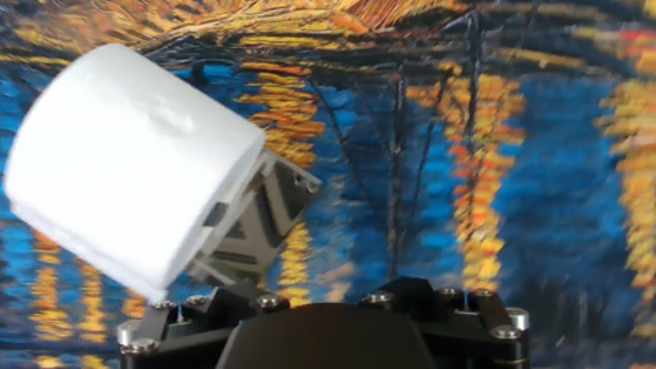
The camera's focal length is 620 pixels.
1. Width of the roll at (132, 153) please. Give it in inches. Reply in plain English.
The real width of the roll at (132, 153) is roughly 4.4 inches.
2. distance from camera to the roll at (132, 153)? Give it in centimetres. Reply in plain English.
The range from the camera to the roll at (132, 153) is 33.9 centimetres.
